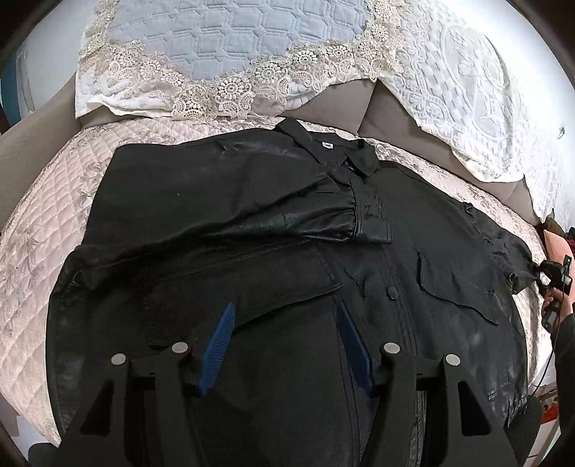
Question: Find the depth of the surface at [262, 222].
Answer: 19.4 cm

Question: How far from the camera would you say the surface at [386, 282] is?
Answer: 20.4 cm

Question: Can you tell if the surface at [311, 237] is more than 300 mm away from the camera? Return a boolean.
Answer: False

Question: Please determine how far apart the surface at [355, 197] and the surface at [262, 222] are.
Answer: 11.6 cm

